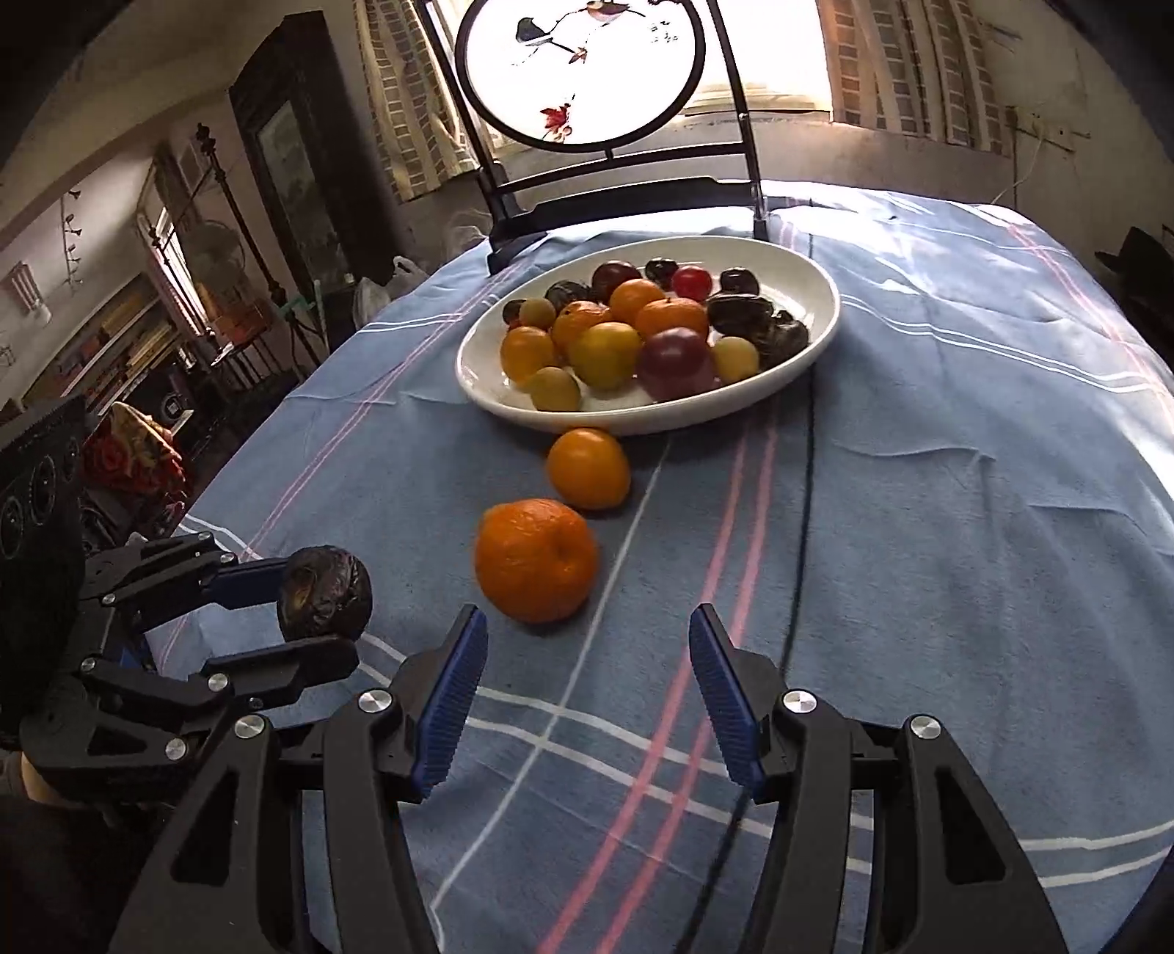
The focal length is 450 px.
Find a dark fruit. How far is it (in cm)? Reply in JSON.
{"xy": [674, 365], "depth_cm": 20.6}
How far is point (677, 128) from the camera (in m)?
0.863
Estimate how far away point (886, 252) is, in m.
0.329
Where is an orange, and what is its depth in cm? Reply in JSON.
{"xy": [536, 555], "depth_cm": 15.2}
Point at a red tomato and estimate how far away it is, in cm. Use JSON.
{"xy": [690, 282], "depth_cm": 29.1}
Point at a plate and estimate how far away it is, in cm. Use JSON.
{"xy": [792, 279], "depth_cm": 26.8}
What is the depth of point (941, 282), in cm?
27.4
